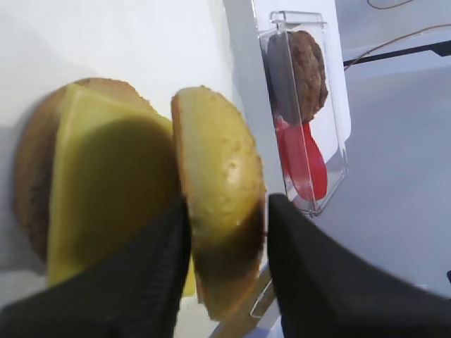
Query: How far must the fingertips go to be at the smooth brown bun located at (33, 165)?
a: 4 centimeters b: 9 centimeters
Result: b
